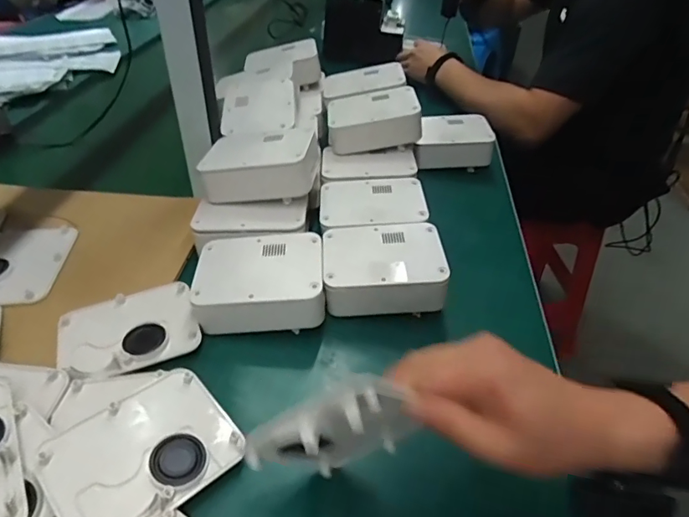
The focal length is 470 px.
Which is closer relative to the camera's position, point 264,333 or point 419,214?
point 264,333

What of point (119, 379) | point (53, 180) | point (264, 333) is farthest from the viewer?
point (53, 180)

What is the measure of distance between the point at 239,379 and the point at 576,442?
0.932 ft

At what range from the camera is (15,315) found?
0.471m

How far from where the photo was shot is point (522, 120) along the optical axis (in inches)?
32.61

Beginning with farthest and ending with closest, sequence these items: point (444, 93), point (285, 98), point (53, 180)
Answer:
point (444, 93) > point (53, 180) > point (285, 98)

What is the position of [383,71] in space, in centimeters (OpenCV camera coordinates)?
(6.1, -30.0, 75.4)

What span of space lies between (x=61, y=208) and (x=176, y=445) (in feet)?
1.339

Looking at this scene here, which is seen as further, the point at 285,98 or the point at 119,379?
the point at 285,98

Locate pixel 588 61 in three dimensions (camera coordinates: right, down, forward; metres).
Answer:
(0.409, -0.330, 0.801)

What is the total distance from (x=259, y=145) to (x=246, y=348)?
9.46 inches

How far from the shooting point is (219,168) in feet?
1.704

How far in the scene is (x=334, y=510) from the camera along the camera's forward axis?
1.269ft

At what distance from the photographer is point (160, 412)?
37.0 centimetres

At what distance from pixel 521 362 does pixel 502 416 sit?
0.120 ft

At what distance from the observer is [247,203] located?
0.540 m

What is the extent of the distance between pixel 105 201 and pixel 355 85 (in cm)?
42.8

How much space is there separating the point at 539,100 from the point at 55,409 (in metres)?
0.811

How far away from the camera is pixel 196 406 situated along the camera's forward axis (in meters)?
0.383

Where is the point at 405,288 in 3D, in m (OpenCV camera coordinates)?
(0.060, 0.030, 0.472)

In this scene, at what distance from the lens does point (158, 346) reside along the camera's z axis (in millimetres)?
432

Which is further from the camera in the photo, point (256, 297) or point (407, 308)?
point (407, 308)

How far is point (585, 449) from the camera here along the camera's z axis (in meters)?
0.274
